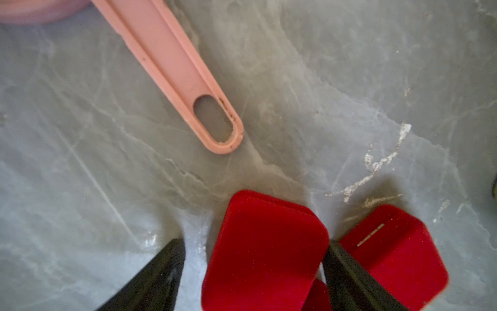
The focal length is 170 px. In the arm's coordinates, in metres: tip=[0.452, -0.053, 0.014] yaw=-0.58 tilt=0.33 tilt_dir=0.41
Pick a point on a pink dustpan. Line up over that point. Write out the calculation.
Pink dustpan: at (144, 21)
Spot straight below the gripper: (250, 249)
Gap right in the picture ~ -0.044 m
Gap up in the picture ~ 0.103 m
Picture right, in the arm's axes = (cos(yaw), sin(yaw)) = (cos(-0.58), sin(-0.58)) = (0.836, -0.548)
Picture up, in the arm's axes = (-sin(yaw), cos(yaw)) = (0.548, 0.836)
Move = gap right * picture right + gap up * picture up = -0.044 * (0.836, -0.548) + 0.103 * (0.548, 0.836) = (0.020, 0.110) m
New position = tip + move = (0.452, -0.053) + (0.020, 0.110) = (0.472, 0.057) m
Distance to move = sqrt(0.020**2 + 0.110**2) = 0.112 m
Already lined up (within 0.02 m)? 0.112 >= 0.02, so no
